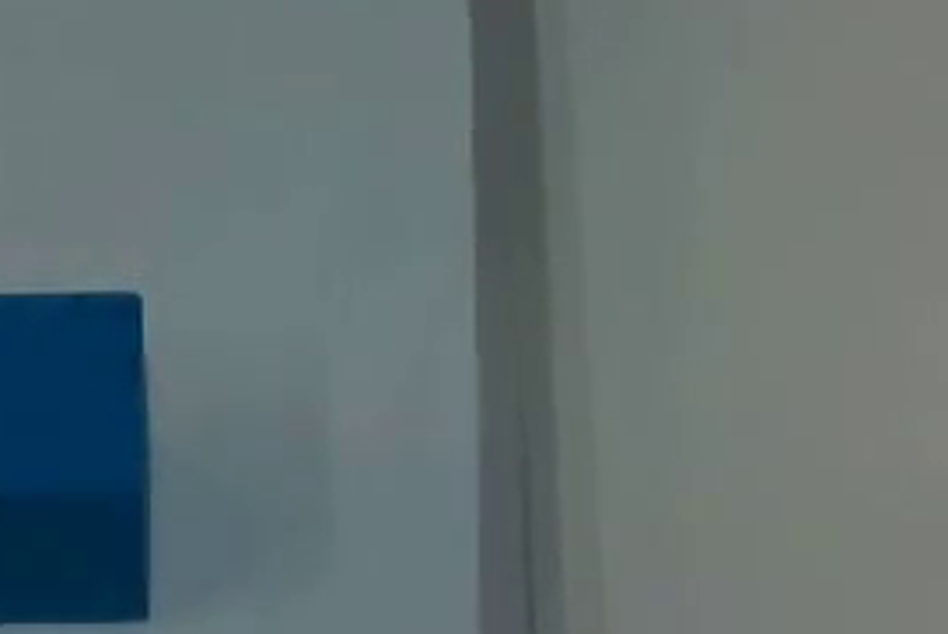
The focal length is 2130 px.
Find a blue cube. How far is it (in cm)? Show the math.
Position in the image: (12, 450)
Edges: (13, 295), (13, 621)
Span in the image = 621 − 295 = 326 px
Actual span ≈ 6.6 cm
Distance from the camera = focal length × actual span / span in the image = 2130 × 6.6 / 326 = 43.1 cm
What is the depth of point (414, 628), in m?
0.427
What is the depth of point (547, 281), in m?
0.483
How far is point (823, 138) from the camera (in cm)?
50.6
